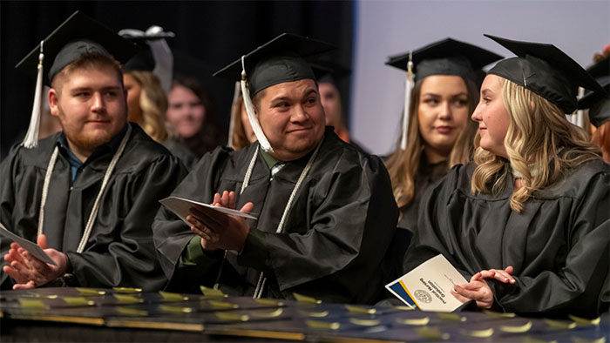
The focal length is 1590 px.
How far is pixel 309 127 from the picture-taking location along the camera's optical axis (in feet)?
20.0

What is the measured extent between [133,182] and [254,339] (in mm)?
3070

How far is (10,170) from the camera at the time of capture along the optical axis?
7125mm

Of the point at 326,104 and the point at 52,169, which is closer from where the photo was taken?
the point at 52,169

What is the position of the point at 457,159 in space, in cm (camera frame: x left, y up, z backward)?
(-74, 6, -773)

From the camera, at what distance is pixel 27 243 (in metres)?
5.65

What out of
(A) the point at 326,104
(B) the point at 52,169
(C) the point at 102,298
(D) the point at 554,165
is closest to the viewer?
(C) the point at 102,298

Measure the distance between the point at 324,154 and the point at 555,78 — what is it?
1.01 metres

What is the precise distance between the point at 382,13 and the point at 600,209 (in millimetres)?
5869

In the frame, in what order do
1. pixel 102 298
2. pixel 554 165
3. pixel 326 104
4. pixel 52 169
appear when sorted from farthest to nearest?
1. pixel 326 104
2. pixel 52 169
3. pixel 554 165
4. pixel 102 298

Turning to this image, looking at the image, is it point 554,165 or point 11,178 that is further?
point 11,178

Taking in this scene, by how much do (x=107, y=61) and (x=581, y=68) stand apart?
7.94 ft

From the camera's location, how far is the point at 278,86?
6.16 metres

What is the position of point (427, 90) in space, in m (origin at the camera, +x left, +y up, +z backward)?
(-0.62, 0.41, -8.08)

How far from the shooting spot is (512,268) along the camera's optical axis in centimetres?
539

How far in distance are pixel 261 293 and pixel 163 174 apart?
3.82 feet

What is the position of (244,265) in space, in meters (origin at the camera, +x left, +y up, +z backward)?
(0.22, -0.34, -5.70)

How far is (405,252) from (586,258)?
3.63 ft

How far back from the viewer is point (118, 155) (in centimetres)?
697

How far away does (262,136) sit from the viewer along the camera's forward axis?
6.08 meters

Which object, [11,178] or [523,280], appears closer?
[523,280]

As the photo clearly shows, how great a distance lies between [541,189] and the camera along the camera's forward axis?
554 cm

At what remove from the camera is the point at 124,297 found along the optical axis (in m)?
4.78
